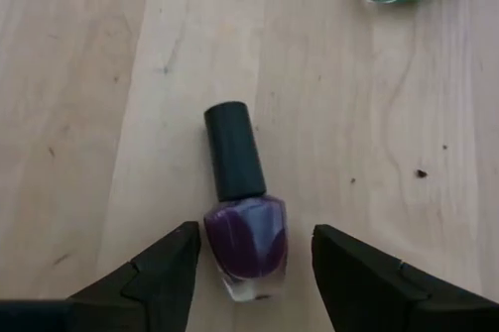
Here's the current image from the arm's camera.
[INFO] L/R offset from the gripper to the dark cap at column 233, row 149: 0.7 centimeters left
[INFO] vertical gripper jog to the dark cap at column 233, row 149 in wrist frame: 3.0 centimeters up
[INFO] range to the purple nail polish bottle at column 245, row 236: 9.2 centimeters
[INFO] lens-to-dark cap at column 233, row 149 distance: 10.0 centimeters
